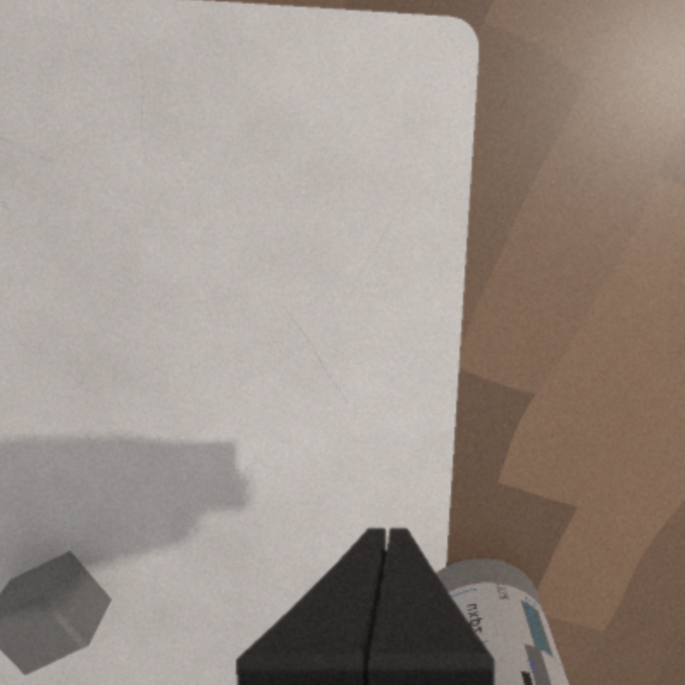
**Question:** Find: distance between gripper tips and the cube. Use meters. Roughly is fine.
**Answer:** 0.15 metres

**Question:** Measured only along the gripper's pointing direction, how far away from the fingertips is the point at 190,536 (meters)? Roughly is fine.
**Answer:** 0.08 metres

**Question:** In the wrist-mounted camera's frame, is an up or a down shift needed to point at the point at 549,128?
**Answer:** Up

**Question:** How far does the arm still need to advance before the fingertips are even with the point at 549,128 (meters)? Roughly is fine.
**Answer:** 0.08 metres

